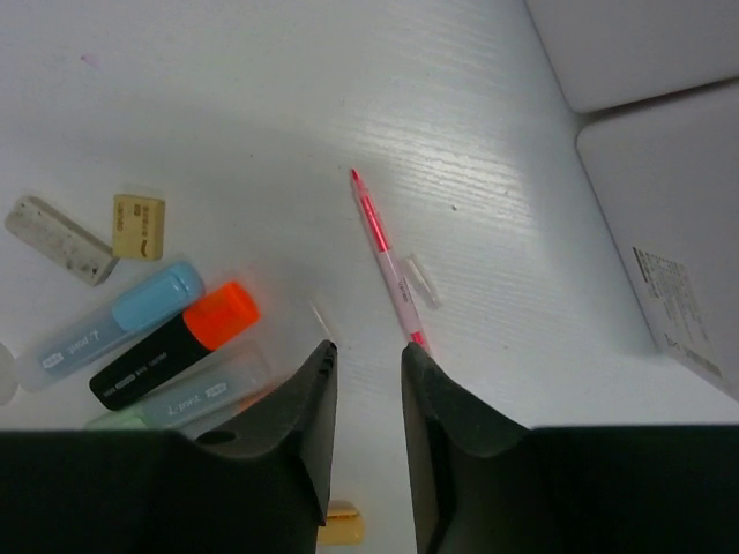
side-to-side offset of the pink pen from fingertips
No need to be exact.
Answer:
right 19 mm
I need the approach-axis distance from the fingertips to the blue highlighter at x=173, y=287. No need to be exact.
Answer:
~72 mm
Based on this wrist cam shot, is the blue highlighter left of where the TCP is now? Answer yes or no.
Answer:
yes
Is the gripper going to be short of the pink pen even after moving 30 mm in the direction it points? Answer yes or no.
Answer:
yes
